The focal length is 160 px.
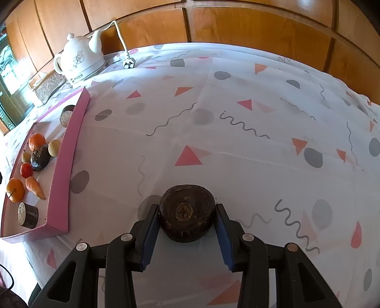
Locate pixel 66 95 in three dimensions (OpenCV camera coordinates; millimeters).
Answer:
(-381, -194, 343)

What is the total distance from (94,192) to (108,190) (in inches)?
0.75

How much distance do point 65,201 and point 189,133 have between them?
6.29 inches

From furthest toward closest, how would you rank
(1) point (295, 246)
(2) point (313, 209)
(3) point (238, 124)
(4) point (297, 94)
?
1. (4) point (297, 94)
2. (3) point (238, 124)
3. (2) point (313, 209)
4. (1) point (295, 246)

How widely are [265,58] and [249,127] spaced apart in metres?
0.24

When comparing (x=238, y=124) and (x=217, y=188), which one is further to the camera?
(x=238, y=124)

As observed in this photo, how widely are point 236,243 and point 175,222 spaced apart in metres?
0.04

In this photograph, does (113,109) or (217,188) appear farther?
(113,109)

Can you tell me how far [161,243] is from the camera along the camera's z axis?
0.10m

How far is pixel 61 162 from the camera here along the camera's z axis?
132mm

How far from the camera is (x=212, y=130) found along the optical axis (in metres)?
0.17

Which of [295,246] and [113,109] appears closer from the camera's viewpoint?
[295,246]

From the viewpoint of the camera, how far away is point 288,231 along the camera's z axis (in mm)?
99

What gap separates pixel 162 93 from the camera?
232 mm

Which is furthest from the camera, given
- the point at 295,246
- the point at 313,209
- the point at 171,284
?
the point at 313,209

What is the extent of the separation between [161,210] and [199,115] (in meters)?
0.13

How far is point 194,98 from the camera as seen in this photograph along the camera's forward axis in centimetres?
21.8

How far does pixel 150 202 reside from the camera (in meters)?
0.13

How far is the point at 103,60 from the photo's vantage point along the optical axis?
39.1cm

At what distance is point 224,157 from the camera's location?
0.15 m

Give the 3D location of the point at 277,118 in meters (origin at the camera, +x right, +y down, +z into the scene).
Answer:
(0.118, -0.050, 0.182)

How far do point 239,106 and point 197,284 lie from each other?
0.683 ft

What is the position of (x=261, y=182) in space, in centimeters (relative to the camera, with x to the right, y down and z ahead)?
(6.7, 2.5, 13.2)
